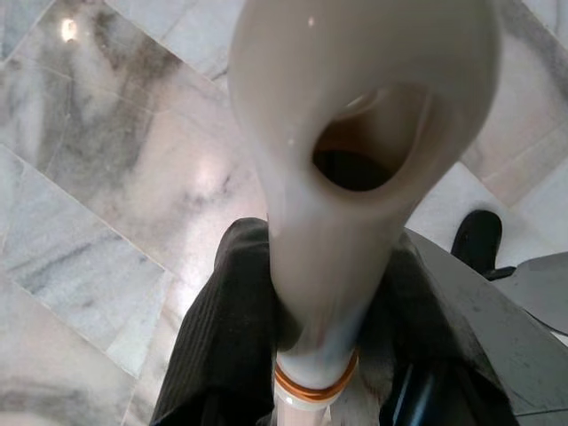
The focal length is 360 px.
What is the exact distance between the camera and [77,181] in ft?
2.192

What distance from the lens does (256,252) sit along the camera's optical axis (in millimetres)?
71

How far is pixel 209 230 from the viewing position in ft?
2.130

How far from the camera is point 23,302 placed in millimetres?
703

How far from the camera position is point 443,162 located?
0.223 ft

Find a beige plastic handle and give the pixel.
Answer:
[355,116]

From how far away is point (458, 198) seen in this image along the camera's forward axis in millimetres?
600

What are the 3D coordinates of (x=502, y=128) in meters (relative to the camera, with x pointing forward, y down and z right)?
(0.585, -0.135, 0.351)

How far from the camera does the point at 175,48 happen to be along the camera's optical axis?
2.037 feet

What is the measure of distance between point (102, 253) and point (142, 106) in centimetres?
28.1

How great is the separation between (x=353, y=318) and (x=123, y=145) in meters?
0.671

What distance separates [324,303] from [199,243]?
615 mm

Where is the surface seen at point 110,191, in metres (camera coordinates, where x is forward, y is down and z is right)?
(0.663, -0.037, -0.323)

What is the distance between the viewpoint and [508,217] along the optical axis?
59.8cm

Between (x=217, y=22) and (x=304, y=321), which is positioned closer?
(x=304, y=321)

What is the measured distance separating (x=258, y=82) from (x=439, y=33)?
29mm

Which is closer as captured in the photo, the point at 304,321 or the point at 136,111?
the point at 304,321
